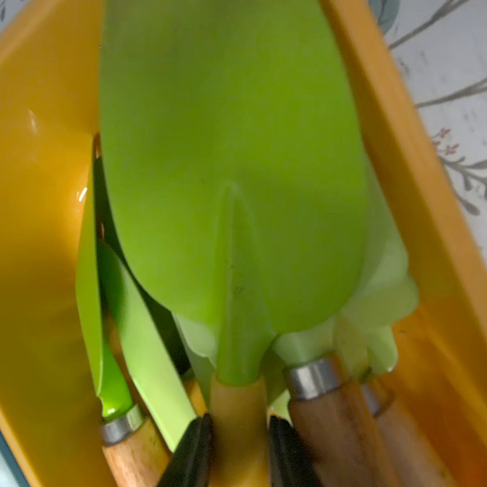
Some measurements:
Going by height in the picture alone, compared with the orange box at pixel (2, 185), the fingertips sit lower.
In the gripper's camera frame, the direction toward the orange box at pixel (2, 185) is up.
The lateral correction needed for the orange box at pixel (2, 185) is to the left.
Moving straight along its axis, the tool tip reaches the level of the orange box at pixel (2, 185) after 5.9 cm.
